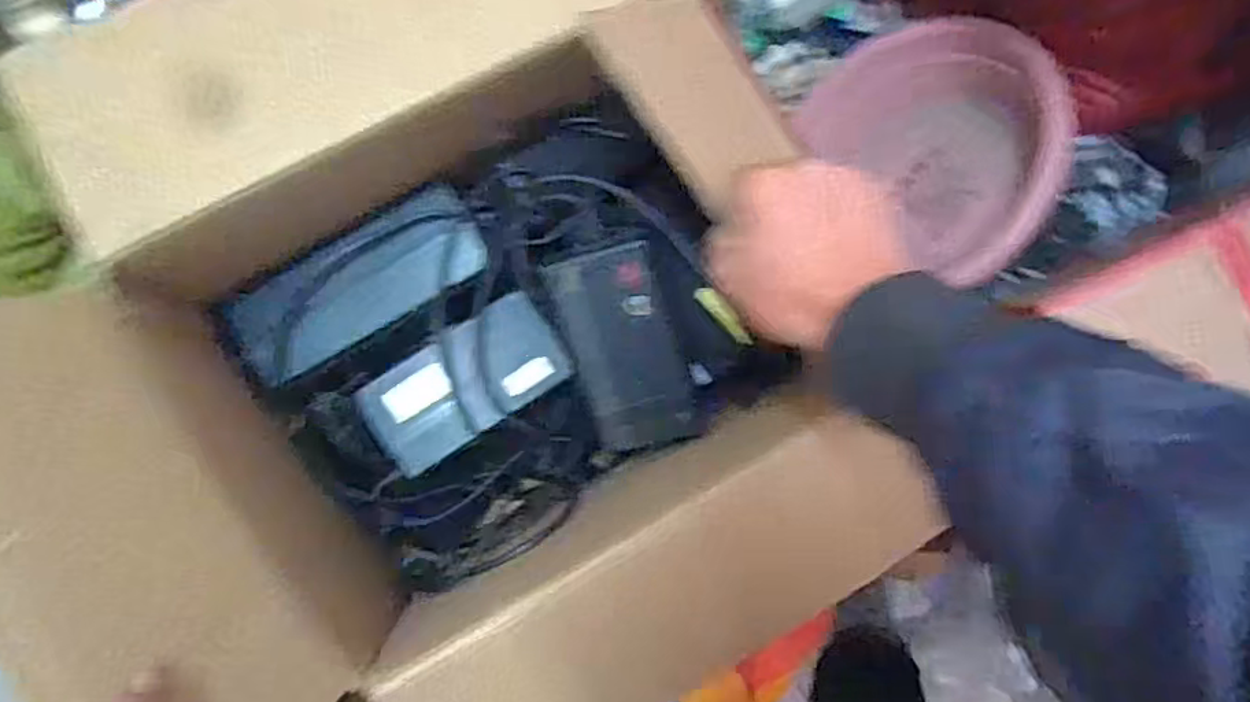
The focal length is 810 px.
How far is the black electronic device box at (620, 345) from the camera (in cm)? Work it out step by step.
Edge pixels: (592, 251), (658, 444)
True span ≈ 16.1 cm
Span in the image = √((658 − 592)² + (444 − 251)²) = 204 px
Distance from the camera = focal length × true span ÷ span in the image = 810 × 16.1 ÷ 204 = 63.9 cm
